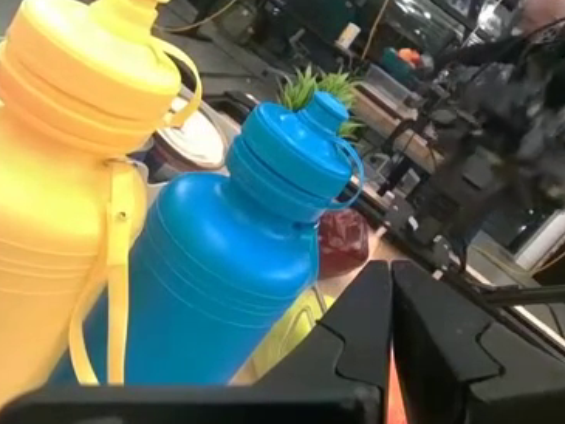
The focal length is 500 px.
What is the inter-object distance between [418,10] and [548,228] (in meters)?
2.413

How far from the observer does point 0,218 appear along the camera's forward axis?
5.90 inches

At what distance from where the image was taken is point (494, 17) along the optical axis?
13.920 ft

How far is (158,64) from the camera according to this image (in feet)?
0.509

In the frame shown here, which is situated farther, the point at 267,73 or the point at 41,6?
the point at 267,73

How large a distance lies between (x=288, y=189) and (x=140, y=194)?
0.168 feet

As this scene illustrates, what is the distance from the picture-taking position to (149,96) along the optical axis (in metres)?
0.148

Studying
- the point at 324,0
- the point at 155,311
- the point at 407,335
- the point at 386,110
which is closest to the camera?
the point at 407,335

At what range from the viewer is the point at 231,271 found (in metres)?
0.189

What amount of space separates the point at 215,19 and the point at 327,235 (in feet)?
15.728

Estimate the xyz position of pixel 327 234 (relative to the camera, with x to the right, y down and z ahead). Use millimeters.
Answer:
(46, 22, 499)

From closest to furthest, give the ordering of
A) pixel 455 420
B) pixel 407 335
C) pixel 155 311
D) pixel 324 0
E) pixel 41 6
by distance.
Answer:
pixel 455 420 < pixel 407 335 < pixel 41 6 < pixel 155 311 < pixel 324 0

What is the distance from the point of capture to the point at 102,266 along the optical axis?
167mm

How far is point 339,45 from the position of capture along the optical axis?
451.9cm

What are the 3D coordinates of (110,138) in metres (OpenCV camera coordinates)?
(-0.049, -0.022, 0.152)

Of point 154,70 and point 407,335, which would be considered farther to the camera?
point 154,70

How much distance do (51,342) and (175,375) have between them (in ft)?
0.163

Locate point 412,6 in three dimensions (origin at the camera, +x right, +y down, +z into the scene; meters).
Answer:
(1.179, -1.863, 4.373)

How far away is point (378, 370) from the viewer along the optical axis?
6.1 centimetres

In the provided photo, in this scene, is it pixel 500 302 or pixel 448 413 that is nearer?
pixel 448 413

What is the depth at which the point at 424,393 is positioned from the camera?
7.7cm

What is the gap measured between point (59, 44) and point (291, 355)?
0.363ft
